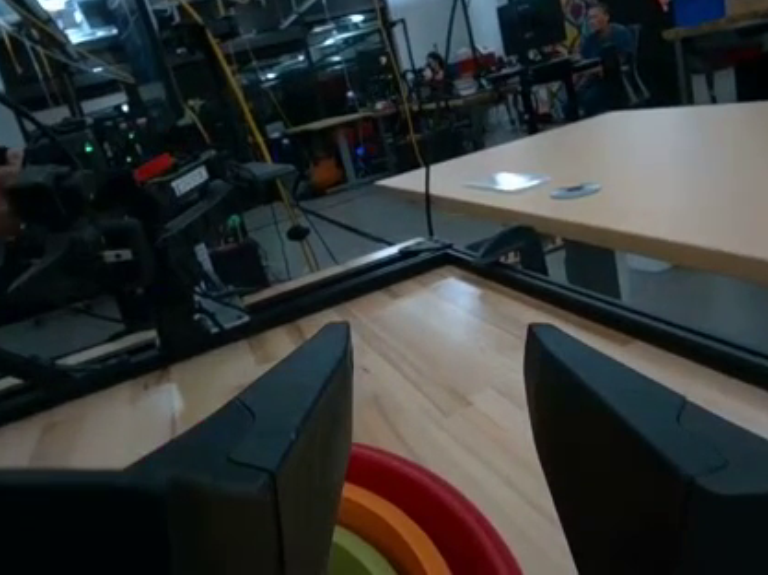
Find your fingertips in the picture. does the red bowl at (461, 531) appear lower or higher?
Lower.
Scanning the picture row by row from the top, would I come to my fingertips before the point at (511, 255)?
No.
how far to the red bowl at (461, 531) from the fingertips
133 mm.
